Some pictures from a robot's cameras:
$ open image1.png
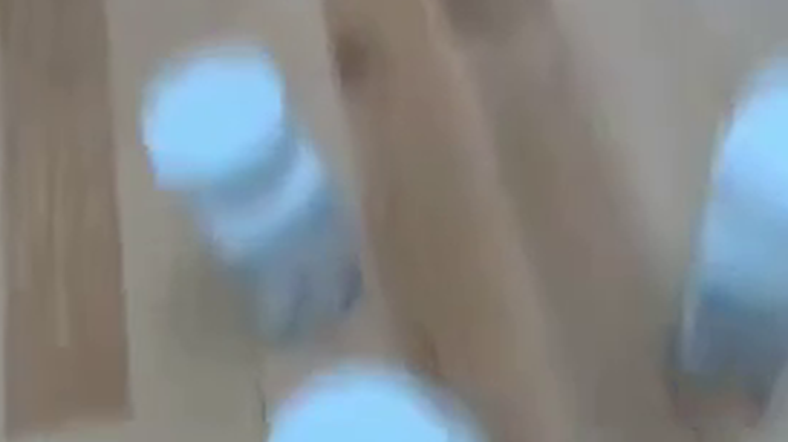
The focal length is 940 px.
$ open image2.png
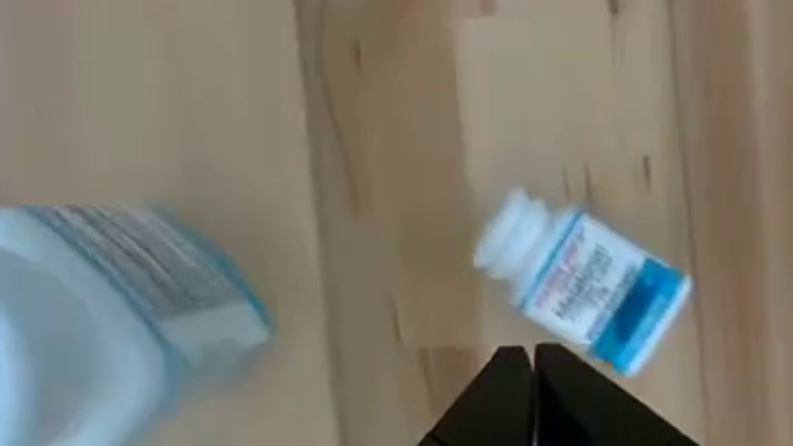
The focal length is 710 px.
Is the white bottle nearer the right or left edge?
right
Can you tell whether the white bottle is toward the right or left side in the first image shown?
left
